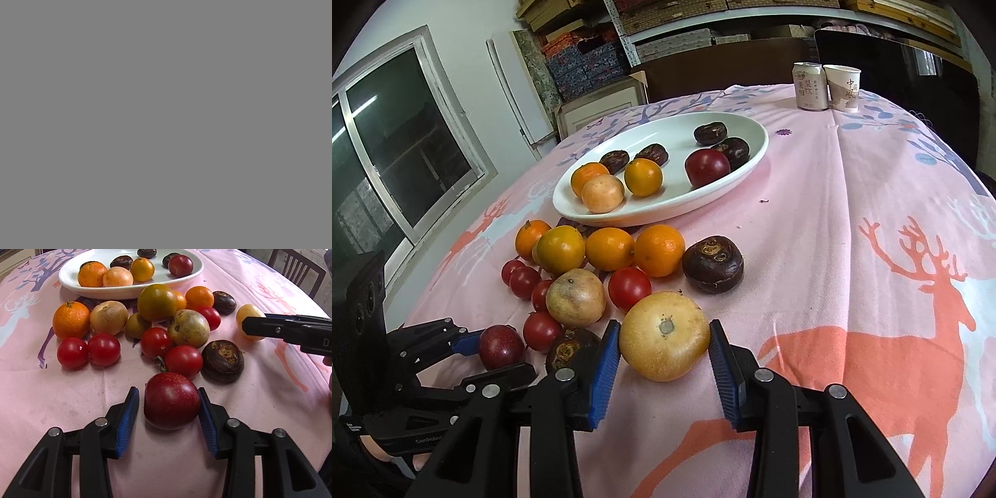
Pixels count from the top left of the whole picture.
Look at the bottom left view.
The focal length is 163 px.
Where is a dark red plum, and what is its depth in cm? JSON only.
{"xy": [172, 404], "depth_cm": 9.3}
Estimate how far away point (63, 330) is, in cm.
13.7
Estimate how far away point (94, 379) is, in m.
0.133
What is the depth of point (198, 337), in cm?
13.7
